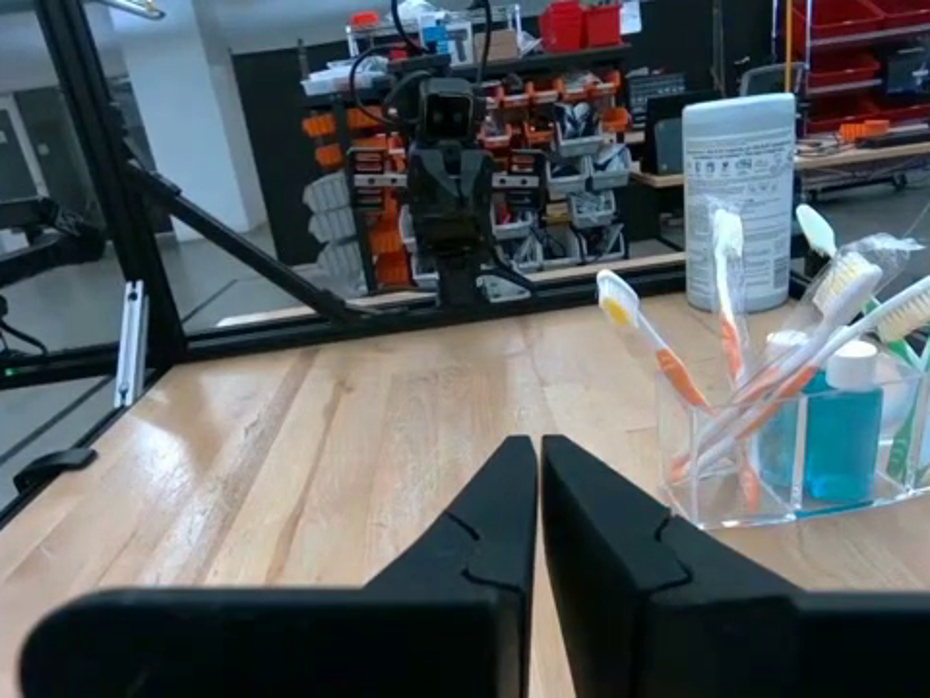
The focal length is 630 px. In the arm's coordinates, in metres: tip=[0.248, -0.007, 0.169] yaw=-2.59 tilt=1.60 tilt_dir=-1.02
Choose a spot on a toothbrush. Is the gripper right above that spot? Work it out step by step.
Toothbrush: at (619, 299)
Spot straight below the gripper: below the image
Gap right in the image: about 0.055 m
Gap up in the image: about 0.192 m
Image right, in the arm's axes = (cos(yaw), sin(yaw)) = (cos(-2.59), sin(-2.59)) = (-0.852, -0.524)
Image up, in the arm's axes = (-sin(yaw), cos(yaw)) = (0.524, -0.852)
Move = gap right * image right + gap up * image up = 0.055 * (-0.852, -0.524) + 0.192 * (0.524, -0.852) = (0.054, -0.192) m
New position = tip + move = (0.248, -0.007) + (0.054, -0.192) = (0.302, -0.199) m
Length of the move = sqrt(0.054^2 + (-0.192)^2) = 0.199 m
Lined up (within 0.02 m)? 0.199 >= 0.02, so no
